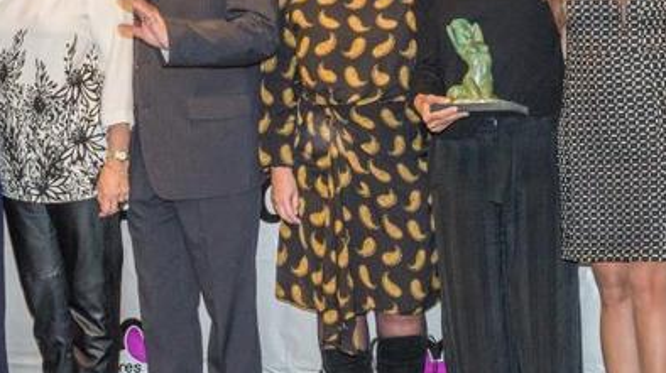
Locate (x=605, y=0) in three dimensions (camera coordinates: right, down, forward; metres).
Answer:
(0.65, -0.44, 4.45)

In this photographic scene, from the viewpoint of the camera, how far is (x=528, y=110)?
4583 mm

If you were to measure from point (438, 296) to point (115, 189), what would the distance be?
89 centimetres

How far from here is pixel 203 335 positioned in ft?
17.5

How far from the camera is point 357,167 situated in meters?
4.78

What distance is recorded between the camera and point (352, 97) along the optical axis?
476 cm

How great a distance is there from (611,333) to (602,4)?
2.64 ft

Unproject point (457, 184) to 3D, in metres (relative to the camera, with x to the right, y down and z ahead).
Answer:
(0.31, 0.00, 4.64)

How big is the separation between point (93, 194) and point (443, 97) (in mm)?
1009

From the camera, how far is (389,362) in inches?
190

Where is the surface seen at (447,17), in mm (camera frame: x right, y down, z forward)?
(278, -413, 4603)

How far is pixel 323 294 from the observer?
4822mm

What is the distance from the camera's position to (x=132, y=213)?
5.03 meters

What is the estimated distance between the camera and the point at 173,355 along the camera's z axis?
504 centimetres

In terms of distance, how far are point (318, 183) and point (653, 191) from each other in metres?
0.88

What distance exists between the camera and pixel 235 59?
4.77 metres

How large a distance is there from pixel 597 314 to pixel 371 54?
0.93 metres

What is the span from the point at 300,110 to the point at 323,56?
0.17m
